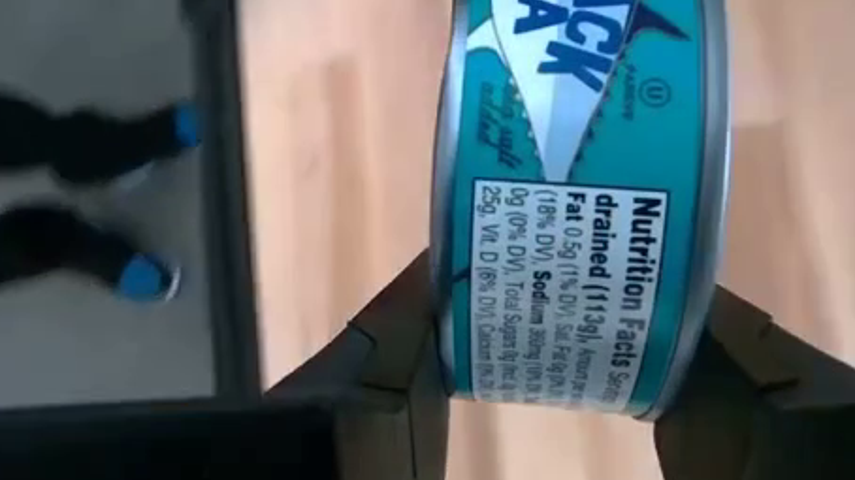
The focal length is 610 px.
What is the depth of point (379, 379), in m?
0.062
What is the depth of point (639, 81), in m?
0.071
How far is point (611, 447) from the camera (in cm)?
23.6
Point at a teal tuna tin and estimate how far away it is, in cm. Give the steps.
Location: (577, 153)
Edge pixels: (433, 151), (727, 168)
Apparent span = sqrt((727 - 433)^2 + (168 - 151)^2) = 294 px
True span: about 3.4 cm
Depth = focal length * true span / apparent span = 610 * 3.4 / 294 = 7.1 cm
